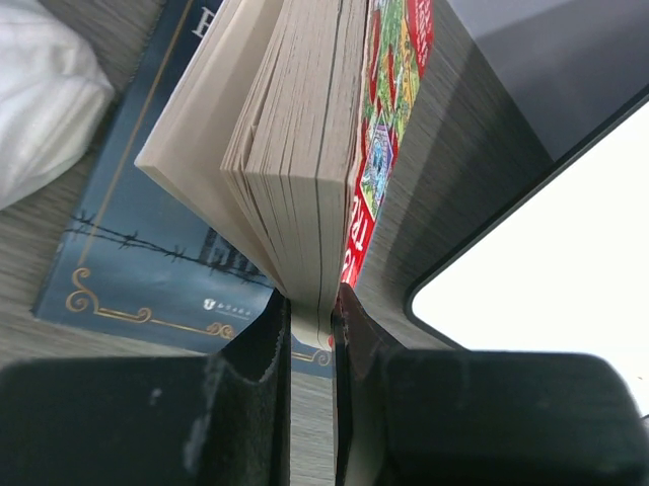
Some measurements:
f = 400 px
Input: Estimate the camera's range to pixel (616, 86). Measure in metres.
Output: Looks like 0.317 m.
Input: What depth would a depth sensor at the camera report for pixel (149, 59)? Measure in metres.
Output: 0.167 m or so.
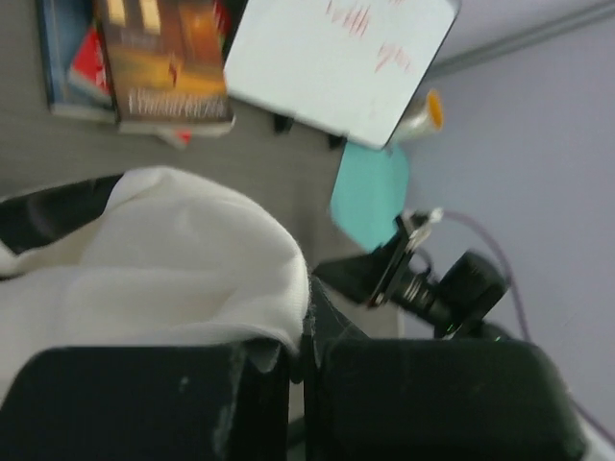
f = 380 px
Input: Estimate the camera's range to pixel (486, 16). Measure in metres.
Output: Looks like 0.748 m.
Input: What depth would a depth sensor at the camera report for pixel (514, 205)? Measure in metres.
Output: 0.798 m or so.
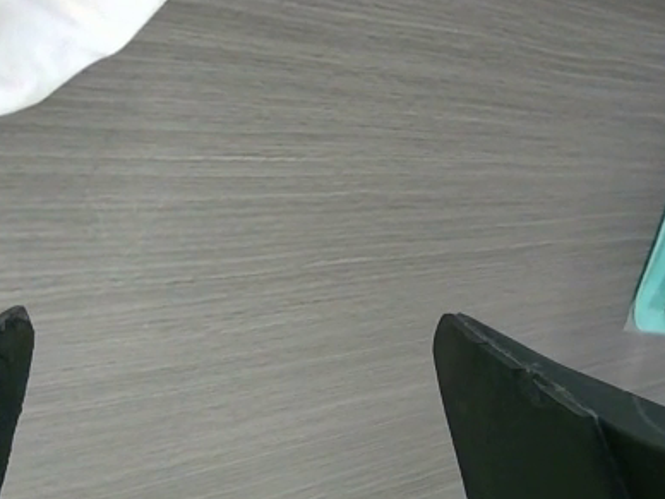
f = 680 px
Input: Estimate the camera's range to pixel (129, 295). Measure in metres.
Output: Looks like 0.274 m.
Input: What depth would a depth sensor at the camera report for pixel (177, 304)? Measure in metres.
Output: 0.290 m or so.
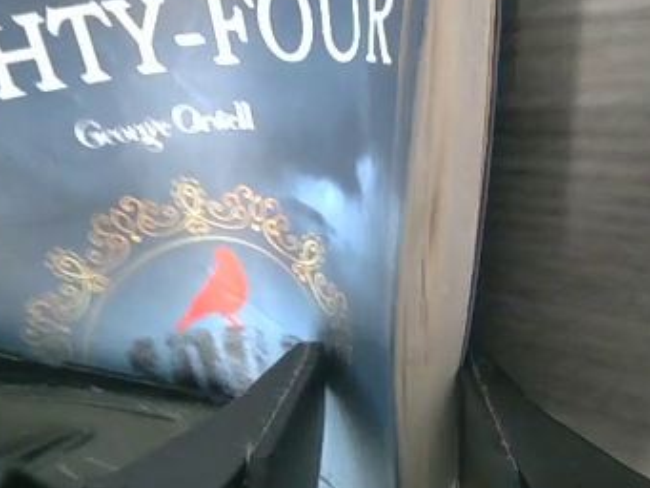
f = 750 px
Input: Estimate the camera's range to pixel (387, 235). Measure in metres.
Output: Looks like 0.125 m.
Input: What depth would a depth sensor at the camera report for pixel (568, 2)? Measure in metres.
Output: 0.116 m or so.
